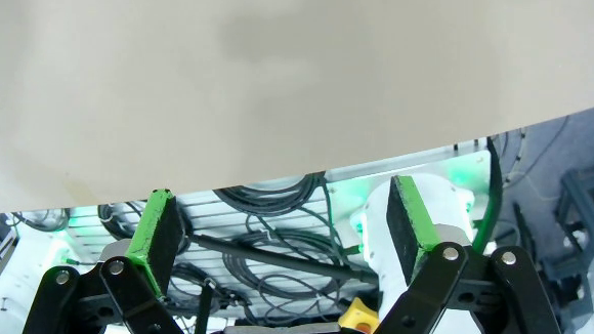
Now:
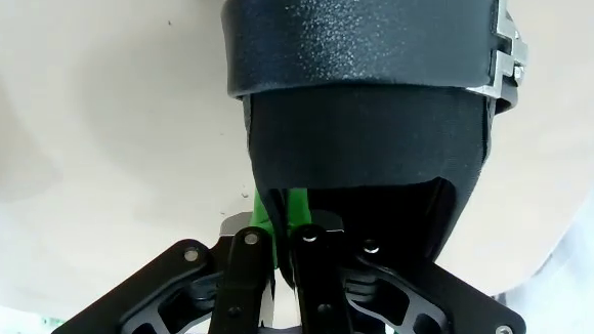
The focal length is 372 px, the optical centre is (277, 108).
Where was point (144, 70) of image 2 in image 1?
out of view
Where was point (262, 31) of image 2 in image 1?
out of view
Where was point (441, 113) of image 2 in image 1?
out of view
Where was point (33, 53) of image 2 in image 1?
out of view
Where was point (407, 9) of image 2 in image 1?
out of view
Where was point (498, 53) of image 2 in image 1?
out of view
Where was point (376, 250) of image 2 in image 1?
on the gripper
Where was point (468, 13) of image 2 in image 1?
out of view
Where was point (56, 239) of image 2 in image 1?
out of view
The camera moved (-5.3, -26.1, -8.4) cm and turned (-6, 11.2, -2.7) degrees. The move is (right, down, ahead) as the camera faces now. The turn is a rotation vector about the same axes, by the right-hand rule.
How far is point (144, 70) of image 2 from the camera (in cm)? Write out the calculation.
In image 1: out of view, so can't triangulate
Depth ~ 17.2 cm
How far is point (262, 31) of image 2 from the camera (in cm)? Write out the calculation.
In image 1: out of view, so can't triangulate
Depth ~ 7.8 cm
